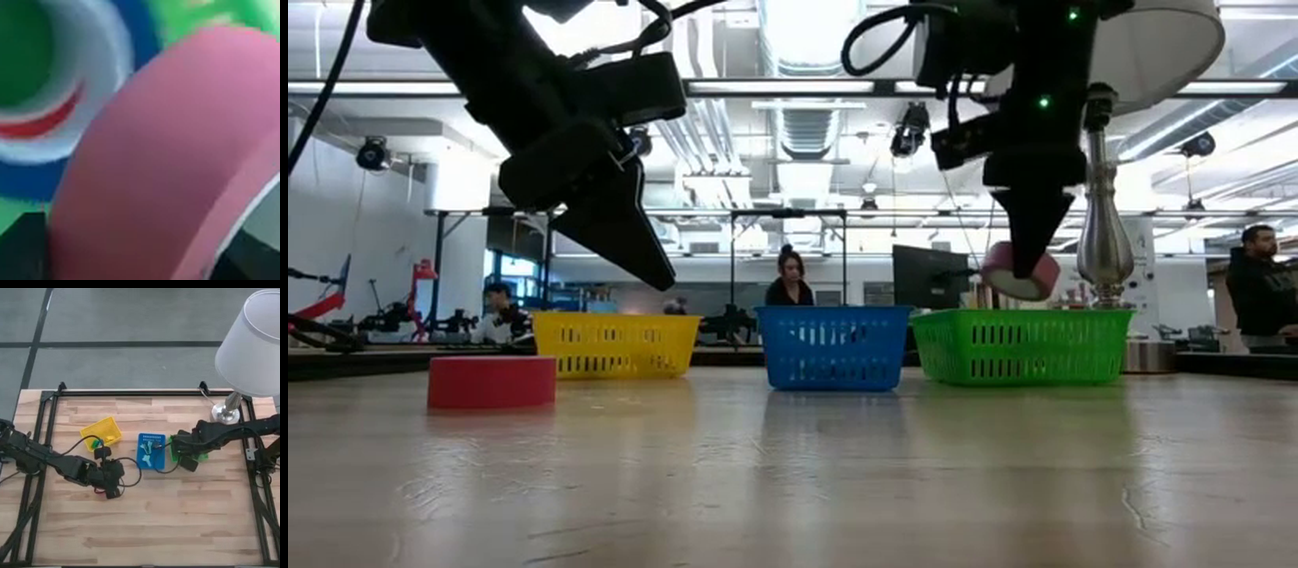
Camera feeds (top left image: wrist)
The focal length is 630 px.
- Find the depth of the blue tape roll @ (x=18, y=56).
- 18.3 centimetres
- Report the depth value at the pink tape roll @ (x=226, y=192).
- 8.1 centimetres
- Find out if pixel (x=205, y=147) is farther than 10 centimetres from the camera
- no
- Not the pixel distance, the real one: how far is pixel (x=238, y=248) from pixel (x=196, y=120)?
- 2.1 centimetres
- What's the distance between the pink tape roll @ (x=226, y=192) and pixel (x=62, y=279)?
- 3.0 centimetres
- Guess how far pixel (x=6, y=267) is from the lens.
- 8.4 centimetres
